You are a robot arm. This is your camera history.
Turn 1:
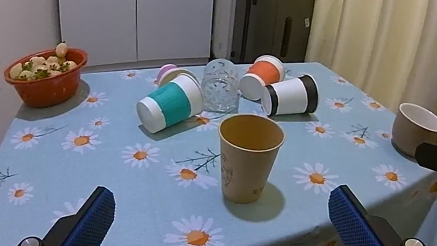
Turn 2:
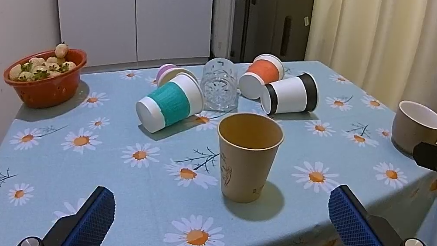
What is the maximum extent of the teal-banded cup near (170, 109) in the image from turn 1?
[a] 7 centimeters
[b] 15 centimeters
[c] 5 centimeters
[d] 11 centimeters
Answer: d
